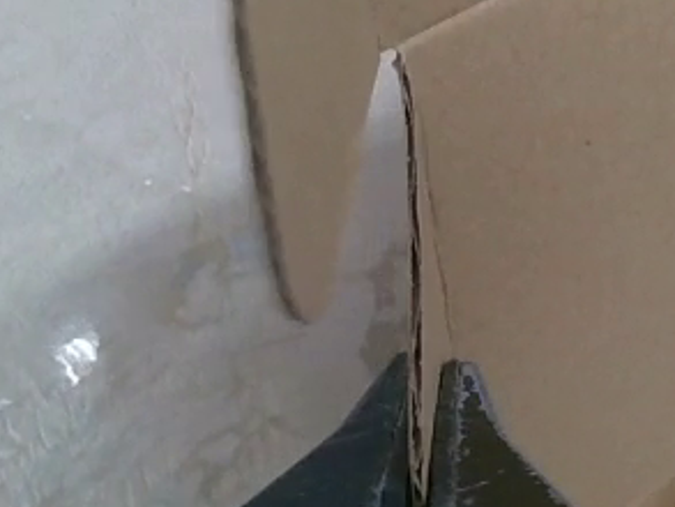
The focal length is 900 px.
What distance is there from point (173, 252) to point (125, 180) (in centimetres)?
2.7

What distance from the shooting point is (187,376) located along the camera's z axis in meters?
0.293

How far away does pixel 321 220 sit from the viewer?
0.312m

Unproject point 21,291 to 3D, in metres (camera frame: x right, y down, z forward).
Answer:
(-0.092, 0.011, 0.286)

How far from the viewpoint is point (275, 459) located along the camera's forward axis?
0.295 meters

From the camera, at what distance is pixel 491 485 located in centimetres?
9.0

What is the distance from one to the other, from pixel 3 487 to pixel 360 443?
201 mm

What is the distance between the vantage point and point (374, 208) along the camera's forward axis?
0.318 metres

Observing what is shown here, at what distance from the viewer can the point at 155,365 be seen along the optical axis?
0.292 meters

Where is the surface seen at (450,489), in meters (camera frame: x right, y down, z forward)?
(0.011, 0.024, 0.090)

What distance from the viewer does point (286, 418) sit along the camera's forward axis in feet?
0.980

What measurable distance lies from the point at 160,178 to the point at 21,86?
5.0cm

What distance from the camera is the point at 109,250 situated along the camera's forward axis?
29.5cm

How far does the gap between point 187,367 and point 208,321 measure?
0.016 m

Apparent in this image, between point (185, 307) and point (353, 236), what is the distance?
61 millimetres

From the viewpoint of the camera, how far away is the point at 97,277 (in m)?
0.292

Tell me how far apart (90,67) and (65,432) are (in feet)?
0.375

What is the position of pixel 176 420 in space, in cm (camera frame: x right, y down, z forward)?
(-4.8, 5.1, 29.0)
